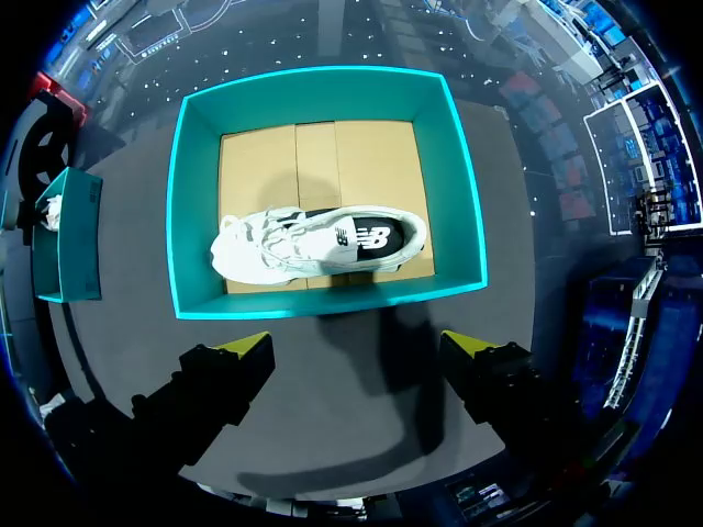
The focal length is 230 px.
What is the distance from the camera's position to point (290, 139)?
0.353 metres

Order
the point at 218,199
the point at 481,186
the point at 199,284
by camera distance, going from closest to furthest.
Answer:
the point at 199,284
the point at 218,199
the point at 481,186

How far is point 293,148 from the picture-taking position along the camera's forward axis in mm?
354

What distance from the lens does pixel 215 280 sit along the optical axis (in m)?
0.316

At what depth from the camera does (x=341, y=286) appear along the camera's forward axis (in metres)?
0.358

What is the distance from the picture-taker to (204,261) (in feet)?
0.940

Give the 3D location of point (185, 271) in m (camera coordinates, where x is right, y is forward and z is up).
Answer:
(-0.210, 0.229, -0.023)

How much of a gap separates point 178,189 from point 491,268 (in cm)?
52.8

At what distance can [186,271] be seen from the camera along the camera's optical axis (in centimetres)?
23.2

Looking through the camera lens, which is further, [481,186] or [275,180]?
[481,186]

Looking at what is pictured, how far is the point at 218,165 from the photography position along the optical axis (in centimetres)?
33.7

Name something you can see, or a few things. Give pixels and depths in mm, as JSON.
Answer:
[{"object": "white shoe", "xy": [317, 244], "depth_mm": 267}]

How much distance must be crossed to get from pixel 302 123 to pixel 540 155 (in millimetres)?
588

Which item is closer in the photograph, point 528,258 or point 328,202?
point 328,202

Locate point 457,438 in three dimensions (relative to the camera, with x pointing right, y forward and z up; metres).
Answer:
(0.244, 0.389, -0.448)

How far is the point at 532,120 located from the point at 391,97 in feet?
1.570

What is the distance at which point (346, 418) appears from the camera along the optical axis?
36.2 centimetres

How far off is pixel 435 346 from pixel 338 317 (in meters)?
0.184
